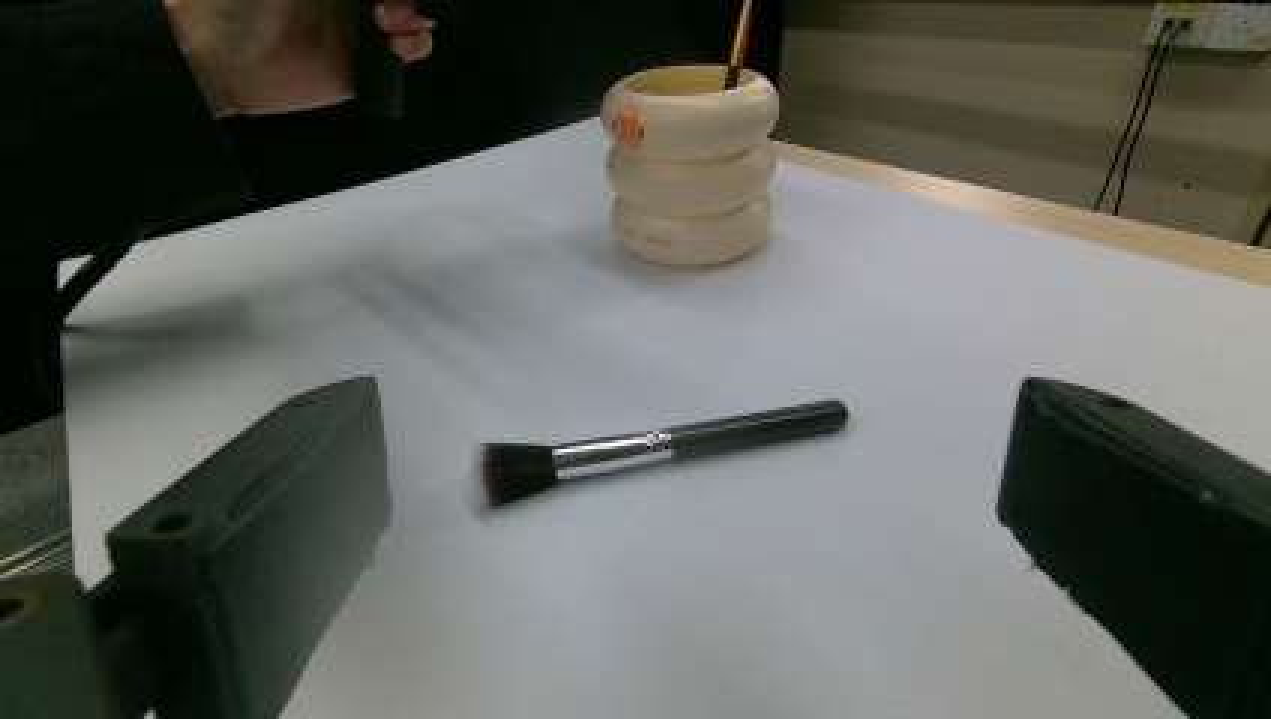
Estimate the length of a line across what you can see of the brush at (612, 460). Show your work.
Real span ≈ 14.2 cm
Edges: (482, 477), (842, 431)
Apparent span = sqrt((842 - 482)^2 + (477 - 431)^2) = 363 px
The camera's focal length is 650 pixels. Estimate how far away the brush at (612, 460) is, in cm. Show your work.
Depth = focal length * real span / apparent span = 650 * 14.2 / 363 = 25.4 cm
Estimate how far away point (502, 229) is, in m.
0.46
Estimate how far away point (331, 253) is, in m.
0.45
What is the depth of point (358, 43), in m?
0.35
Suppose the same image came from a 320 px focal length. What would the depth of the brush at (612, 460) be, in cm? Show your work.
Depth = focal length * real span / apparent span = 320 * 14.2 / 363 = 12.5 cm
